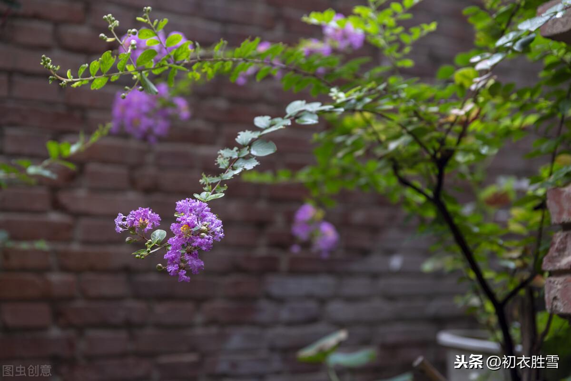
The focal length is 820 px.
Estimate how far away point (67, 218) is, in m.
2.007
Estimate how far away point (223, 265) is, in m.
2.166
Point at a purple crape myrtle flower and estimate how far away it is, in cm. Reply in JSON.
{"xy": [191, 237], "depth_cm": 120.4}
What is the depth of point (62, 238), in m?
1.996
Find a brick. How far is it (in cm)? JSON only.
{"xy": [102, 313], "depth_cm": 201.8}
